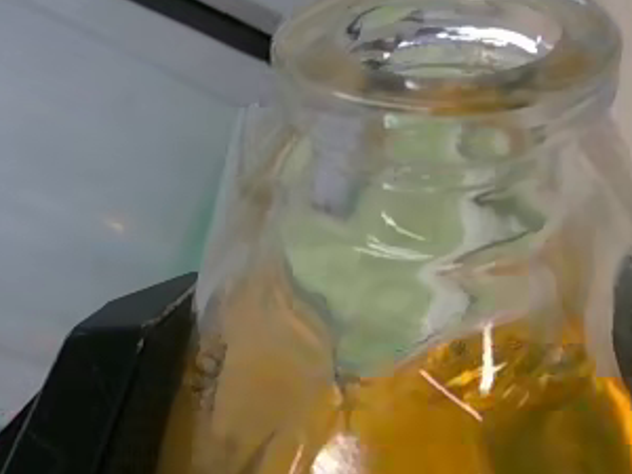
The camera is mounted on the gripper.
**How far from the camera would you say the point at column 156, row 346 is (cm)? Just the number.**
7.8

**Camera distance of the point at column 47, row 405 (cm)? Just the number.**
7.0

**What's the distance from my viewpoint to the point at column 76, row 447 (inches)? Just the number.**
2.6

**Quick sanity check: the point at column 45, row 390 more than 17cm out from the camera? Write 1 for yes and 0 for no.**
0

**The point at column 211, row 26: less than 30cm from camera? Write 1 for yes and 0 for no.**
0

